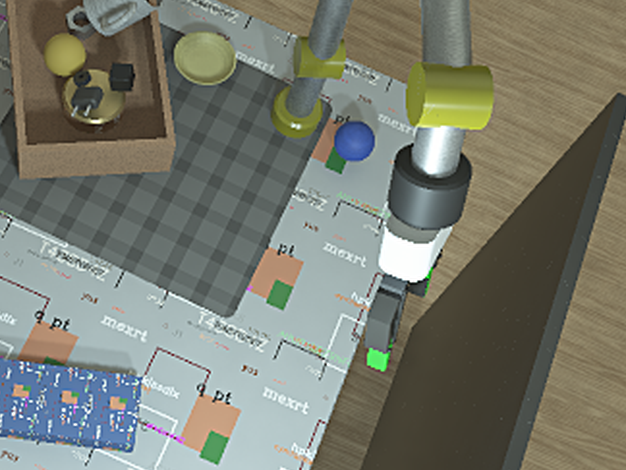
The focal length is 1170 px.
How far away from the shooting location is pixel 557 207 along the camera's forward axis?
1.64 metres

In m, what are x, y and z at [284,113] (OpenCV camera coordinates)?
(-0.038, -0.167, 1.611)

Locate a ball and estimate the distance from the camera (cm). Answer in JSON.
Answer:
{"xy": [64, 55], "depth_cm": 153.8}

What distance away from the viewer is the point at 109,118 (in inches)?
60.95

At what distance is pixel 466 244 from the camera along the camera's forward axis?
8.280 feet

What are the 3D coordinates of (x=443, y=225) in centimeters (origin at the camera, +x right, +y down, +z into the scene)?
(11.2, -0.8, 102.5)

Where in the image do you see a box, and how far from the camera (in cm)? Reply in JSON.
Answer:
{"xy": [58, 405], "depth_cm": 137.5}

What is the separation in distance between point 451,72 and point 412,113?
0.05 m

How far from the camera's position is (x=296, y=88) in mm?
1560

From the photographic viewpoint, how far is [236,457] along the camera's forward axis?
1.44 meters

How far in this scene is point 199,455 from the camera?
142.8 cm

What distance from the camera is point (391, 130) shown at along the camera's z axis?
66.12 inches

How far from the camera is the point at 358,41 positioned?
2.68 metres
